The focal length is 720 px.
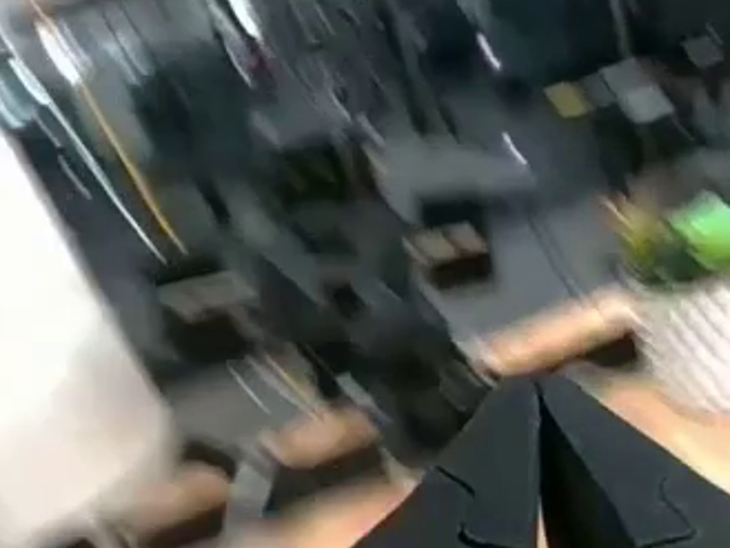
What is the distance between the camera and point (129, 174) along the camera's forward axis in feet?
12.16

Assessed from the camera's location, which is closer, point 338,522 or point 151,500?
point 338,522

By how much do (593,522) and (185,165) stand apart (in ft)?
12.47

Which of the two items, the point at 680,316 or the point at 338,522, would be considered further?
the point at 338,522

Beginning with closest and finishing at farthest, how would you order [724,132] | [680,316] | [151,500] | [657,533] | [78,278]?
[657,533] → [78,278] → [680,316] → [151,500] → [724,132]

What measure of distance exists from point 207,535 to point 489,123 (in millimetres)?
3337

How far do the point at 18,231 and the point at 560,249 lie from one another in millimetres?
3293

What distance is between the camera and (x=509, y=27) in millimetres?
3639

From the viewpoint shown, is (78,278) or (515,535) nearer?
(515,535)

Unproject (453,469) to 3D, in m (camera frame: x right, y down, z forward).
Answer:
(0.009, 0.020, 0.073)

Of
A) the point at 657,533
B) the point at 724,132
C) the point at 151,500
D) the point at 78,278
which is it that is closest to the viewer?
the point at 657,533

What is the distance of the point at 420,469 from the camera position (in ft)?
2.34

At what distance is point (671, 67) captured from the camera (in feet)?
7.79

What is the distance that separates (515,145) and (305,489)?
131.59 inches

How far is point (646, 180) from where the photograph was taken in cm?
354.9

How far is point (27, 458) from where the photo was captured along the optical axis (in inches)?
18.94

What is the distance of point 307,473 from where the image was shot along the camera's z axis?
0.73 metres

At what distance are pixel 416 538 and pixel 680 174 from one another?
3864 mm

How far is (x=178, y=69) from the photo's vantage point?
361.6 cm

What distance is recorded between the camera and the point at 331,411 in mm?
910

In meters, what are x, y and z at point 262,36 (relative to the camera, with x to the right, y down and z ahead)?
(-0.469, -1.128, 3.539)

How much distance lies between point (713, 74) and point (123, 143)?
2707 mm

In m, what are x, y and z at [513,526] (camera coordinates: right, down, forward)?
(0.013, 0.022, 0.061)
